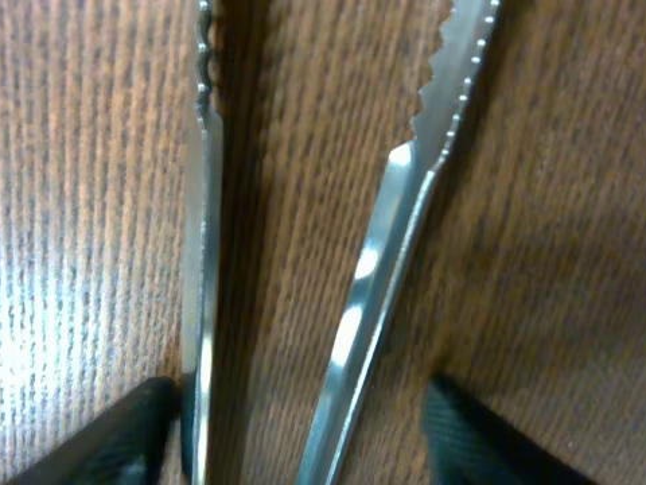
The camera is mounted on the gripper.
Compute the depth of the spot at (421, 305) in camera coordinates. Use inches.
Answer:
Approx. 3.5 inches
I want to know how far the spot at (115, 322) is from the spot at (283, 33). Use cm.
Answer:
Approx. 6.4 centimetres
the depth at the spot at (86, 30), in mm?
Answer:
Approx. 68 millimetres
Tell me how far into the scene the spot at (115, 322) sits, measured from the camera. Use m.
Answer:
Approx. 0.087 metres
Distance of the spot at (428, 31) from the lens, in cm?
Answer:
Approx. 7.1 centimetres
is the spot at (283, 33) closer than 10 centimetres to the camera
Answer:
Yep
